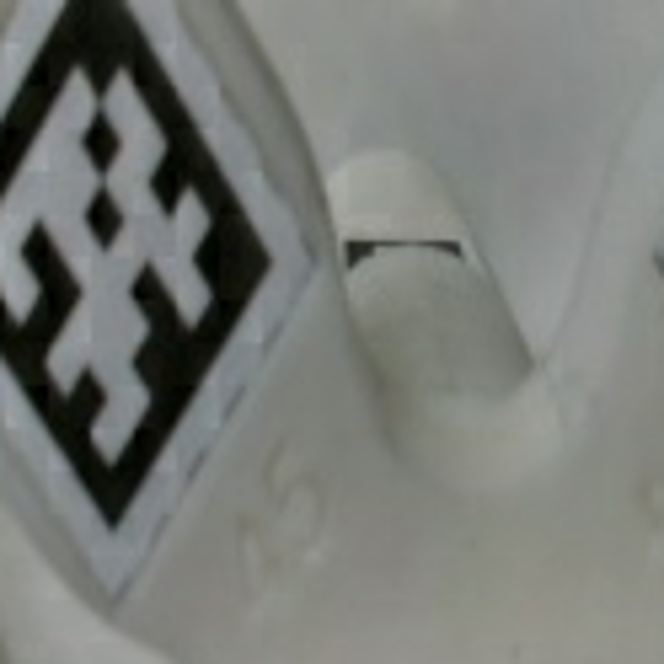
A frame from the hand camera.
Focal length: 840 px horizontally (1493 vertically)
Q: Now determine: pixel (291, 29) or pixel (157, 650), which is farther from the camera?
A: pixel (291, 29)
Q: Do you think pixel (500, 13) or pixel (238, 56) is closer to the camera?
A: pixel (238, 56)
Q: Quick one: depth of pixel (639, 265) (meters)? Digits only.
A: 0.07
Q: How far does pixel (425, 457) lie from the point of view of this shot (meters)? Digits only.
A: 0.08
Q: Length of the straight line joining pixel (425, 457) and pixel (639, 265) (meters)? Digits only.
A: 0.02
Q: Depth to pixel (340, 270), please. Answer in meters. Digits only.
A: 0.07
Q: I need the actual distance from pixel (238, 56) to pixel (500, 13), not the on-screen one. Answer in meters. Digits only.
A: 0.11
